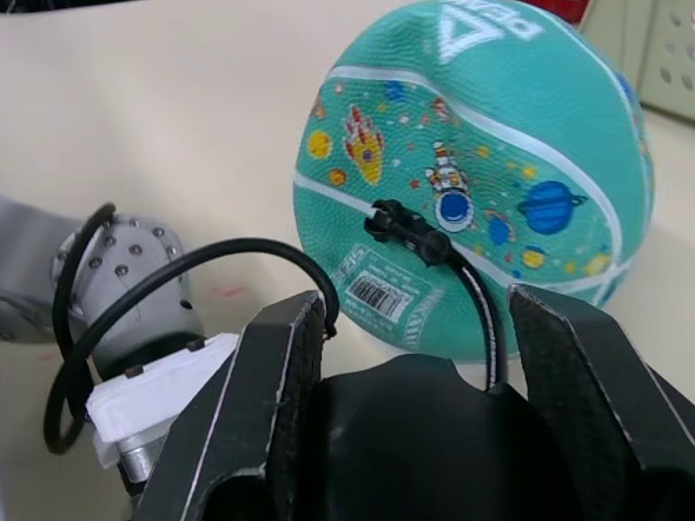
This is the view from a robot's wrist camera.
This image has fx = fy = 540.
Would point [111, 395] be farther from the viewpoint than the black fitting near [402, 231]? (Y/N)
N.

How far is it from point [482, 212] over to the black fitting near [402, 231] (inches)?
1.4 inches.

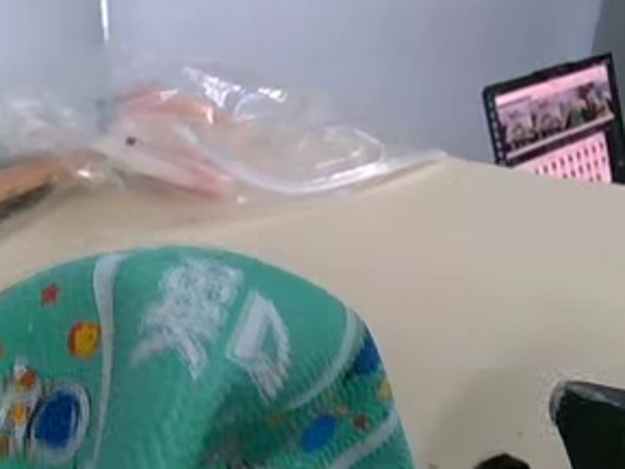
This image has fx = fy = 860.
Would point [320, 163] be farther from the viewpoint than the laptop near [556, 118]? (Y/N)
N.

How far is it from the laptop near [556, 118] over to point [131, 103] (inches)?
18.5 inches.

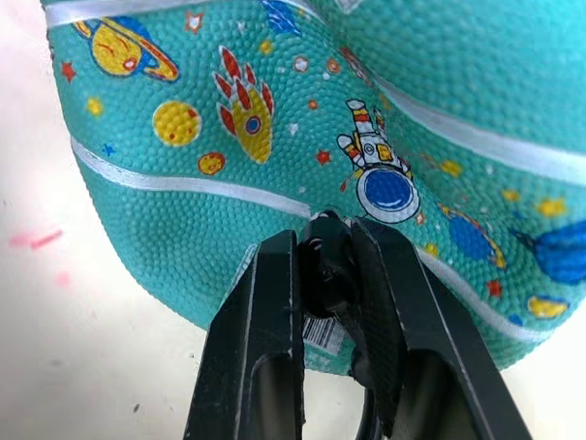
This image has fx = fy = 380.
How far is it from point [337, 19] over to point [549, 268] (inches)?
2.5 inches.

